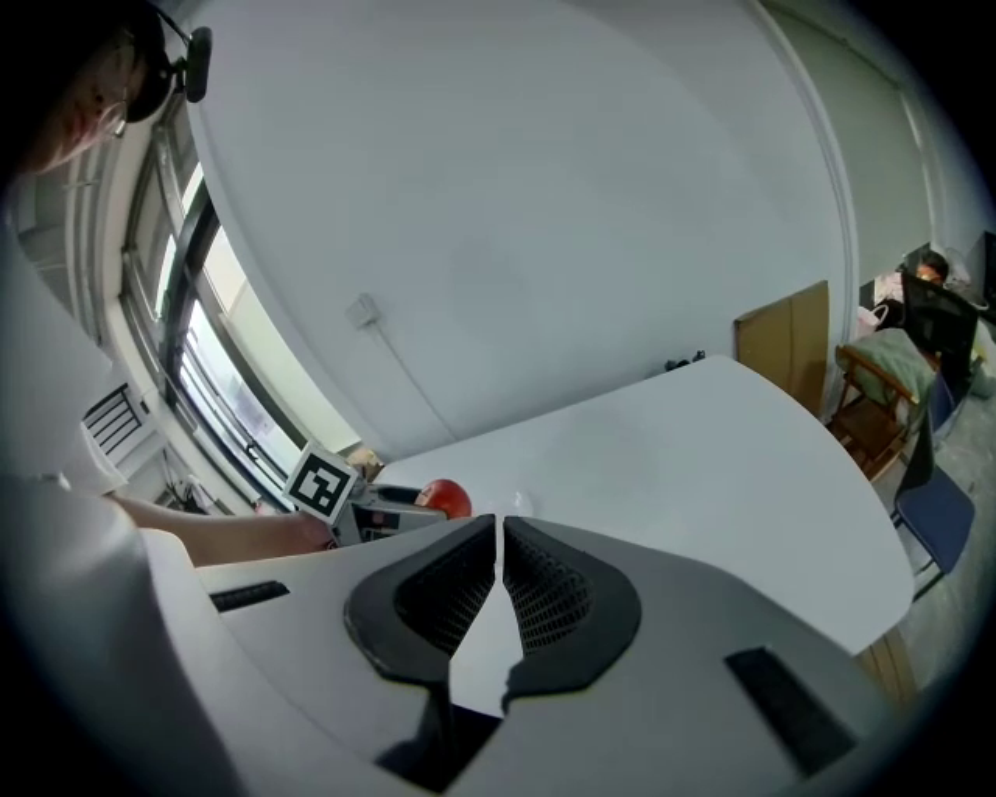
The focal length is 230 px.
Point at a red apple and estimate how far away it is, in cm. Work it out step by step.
Pixel: (448, 498)
Edge pixels: (424, 489), (472, 508)
Size in pixels = √((472 − 424)² + (508 − 489)²) = 52 px
Actual size ≈ 6.8 cm
Depth = focal length × actual size / size in pixels = 230 × 6.8 / 52 = 30.1 cm
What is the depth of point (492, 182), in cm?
44.6
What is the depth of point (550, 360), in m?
0.658
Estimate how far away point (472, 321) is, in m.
0.623
